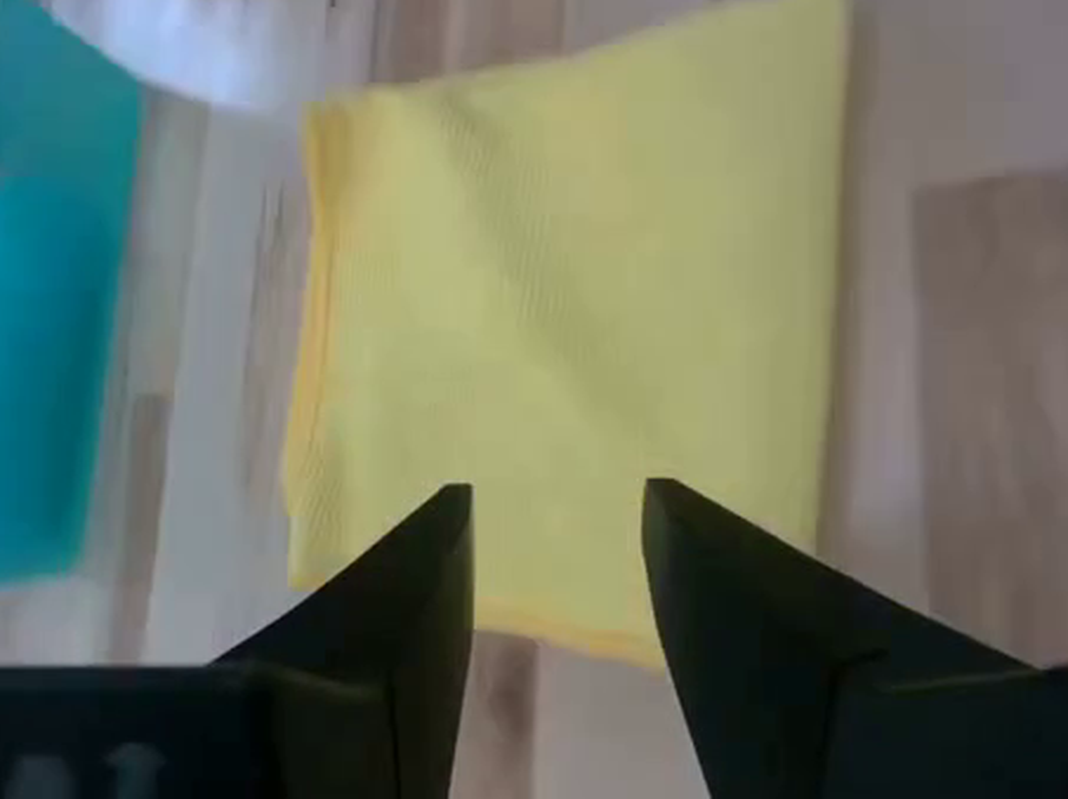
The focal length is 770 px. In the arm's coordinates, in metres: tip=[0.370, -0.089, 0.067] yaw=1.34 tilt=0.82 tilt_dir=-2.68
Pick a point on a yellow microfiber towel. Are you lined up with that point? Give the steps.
Yellow microfiber towel: pixel (567, 305)
Spot straight below the gripper: (723, 538)
Offset right in the image ≈ -0.030 m
Offset up in the image ≈ 0.056 m
Image right, in the arm's axes = (cos(yaw), sin(yaw)) = (cos(1.34), sin(1.34)) = (0.229, 0.973)
Image up, in the arm's axes = (-sin(yaw), cos(yaw)) = (-0.973, 0.229)
Move = offset right × image right + offset up × image up = -0.030 × (0.229, 0.973) + 0.056 × (-0.973, 0.229) = (-0.061, -0.016) m
New position = tip + move = (0.370, -0.089) + (-0.061, -0.016) = (0.309, -0.105) m
Length of the move = √((-0.061)² + (-0.016)²) = 0.063 m
Lined up (within 0.02 m)? 0.063 ≥ 0.02, so no
